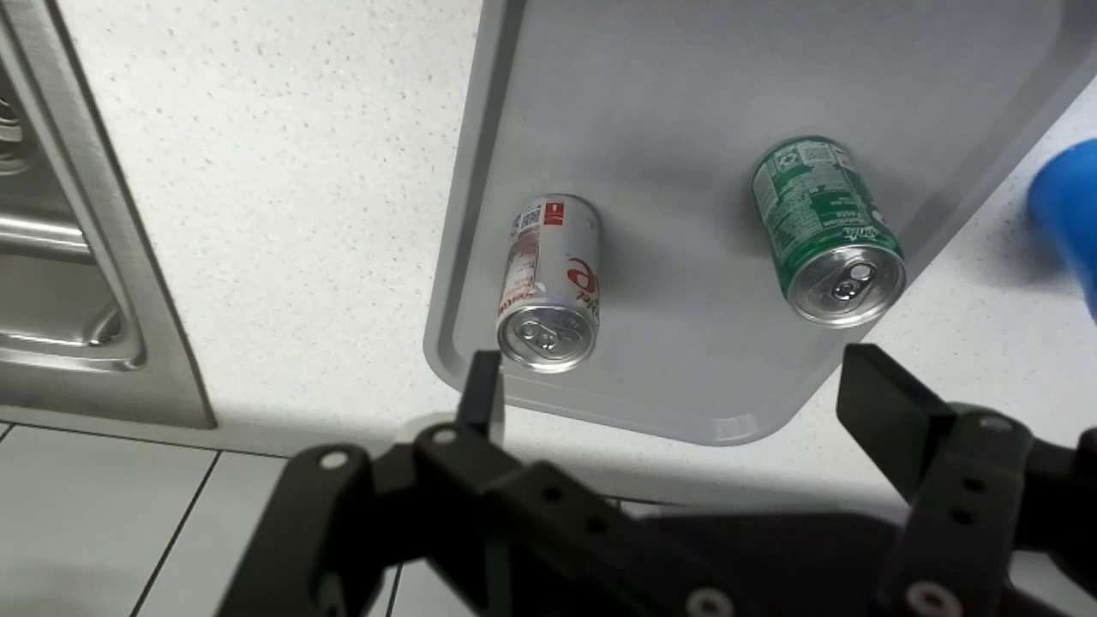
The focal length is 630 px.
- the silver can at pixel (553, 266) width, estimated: 5.2 centimeters
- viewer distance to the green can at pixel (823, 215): 30.4 centimeters
